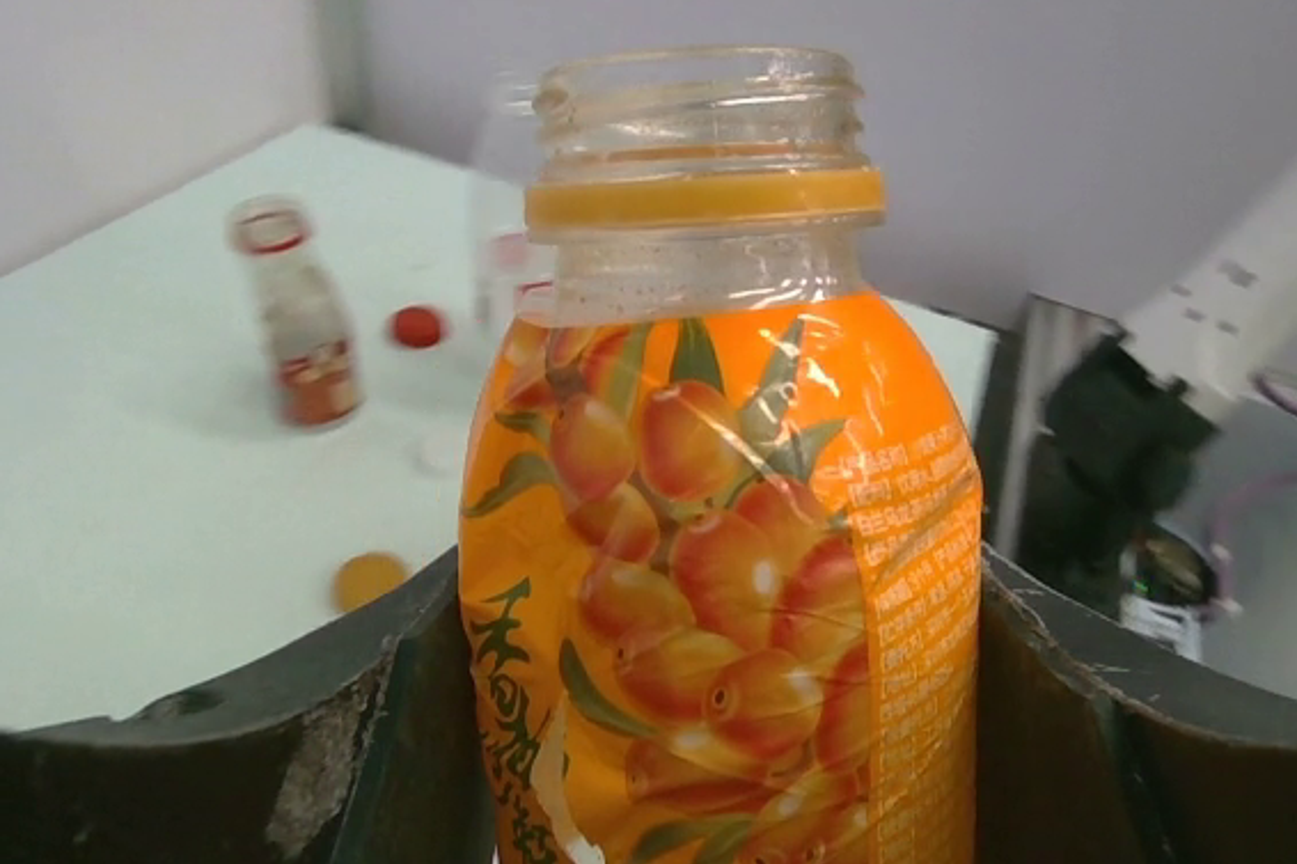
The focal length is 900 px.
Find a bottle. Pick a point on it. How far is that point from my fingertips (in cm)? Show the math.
Where the fingertips would meet: pixel (730, 542), depth ≈ 14.9 cm
Bottle: pixel (720, 509), depth ≈ 8.8 cm
Ahead = object depth - fingertip depth = 8.8 - 14.9 = -6.1 cm
Right of the fingertips ≈ 0.0 cm
Down from the fingertips ≈ -1.0 cm
Straight-line distance = √(ahead² + right² + down²) = √((-6.1)² + 0.0² + (-1.0)²) = 6.2 cm
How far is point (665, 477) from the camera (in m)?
0.089
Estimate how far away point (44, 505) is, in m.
0.502
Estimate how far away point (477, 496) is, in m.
0.102
